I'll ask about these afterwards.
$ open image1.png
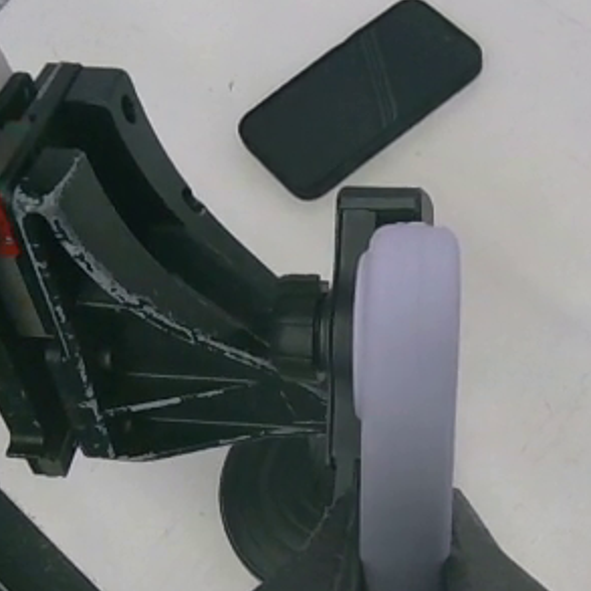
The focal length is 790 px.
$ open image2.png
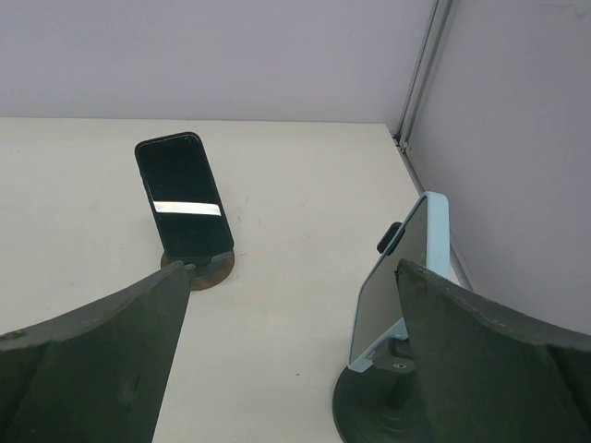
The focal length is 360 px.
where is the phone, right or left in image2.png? Left
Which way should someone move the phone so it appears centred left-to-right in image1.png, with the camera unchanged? Left
